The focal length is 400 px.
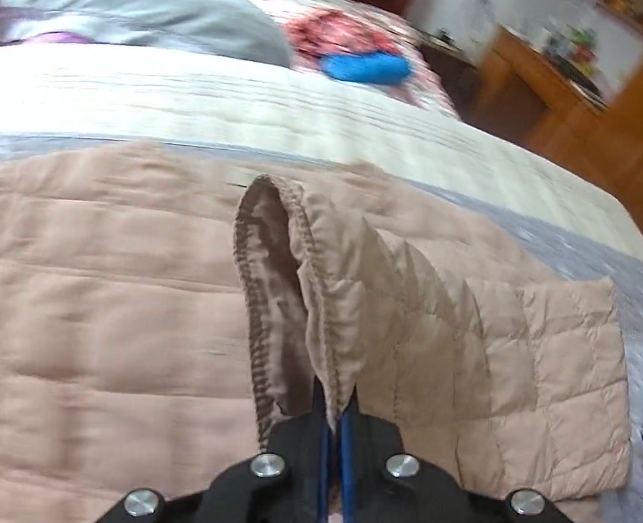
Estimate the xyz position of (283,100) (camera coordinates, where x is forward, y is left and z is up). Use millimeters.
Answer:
(428, 43, 181)

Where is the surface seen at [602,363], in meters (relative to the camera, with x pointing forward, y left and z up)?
(0.246, -0.215, -0.073)

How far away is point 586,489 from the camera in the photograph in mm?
207

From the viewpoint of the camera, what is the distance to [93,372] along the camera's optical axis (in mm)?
182

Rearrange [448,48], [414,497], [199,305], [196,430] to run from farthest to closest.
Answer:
[448,48] > [199,305] > [196,430] > [414,497]

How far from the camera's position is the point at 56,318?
0.620 feet

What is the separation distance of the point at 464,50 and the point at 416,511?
118.22 inches

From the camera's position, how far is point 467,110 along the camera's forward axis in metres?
2.53

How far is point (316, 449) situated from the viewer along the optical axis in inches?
3.37

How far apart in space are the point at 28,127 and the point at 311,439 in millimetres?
377

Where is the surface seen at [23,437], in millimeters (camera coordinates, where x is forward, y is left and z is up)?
(144, 148, -83)

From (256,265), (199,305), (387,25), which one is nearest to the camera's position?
(256,265)

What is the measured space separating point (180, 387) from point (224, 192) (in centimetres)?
14.9

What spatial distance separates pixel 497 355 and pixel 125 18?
76.7cm

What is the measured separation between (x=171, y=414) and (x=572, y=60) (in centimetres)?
312.3

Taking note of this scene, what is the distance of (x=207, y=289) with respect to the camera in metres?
0.24

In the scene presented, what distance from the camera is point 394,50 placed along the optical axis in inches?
52.79

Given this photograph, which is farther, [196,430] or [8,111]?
[8,111]

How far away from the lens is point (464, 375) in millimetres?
210

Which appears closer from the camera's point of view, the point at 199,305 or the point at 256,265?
the point at 256,265

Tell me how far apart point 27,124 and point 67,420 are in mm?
288

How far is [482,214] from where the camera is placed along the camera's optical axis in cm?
37.8

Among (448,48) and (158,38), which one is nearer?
(158,38)
